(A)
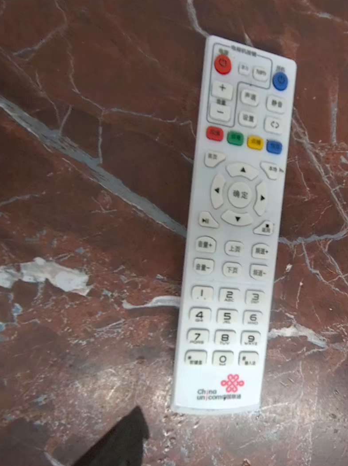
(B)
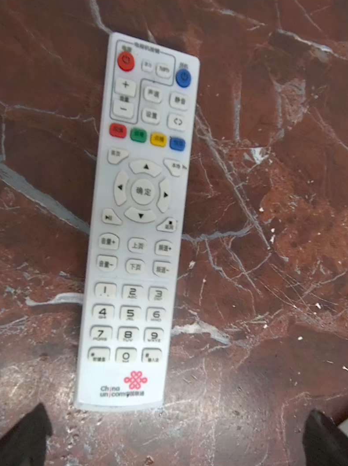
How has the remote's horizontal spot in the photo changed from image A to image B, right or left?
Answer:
left
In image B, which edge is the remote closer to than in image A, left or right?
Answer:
left
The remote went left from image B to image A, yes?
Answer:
no
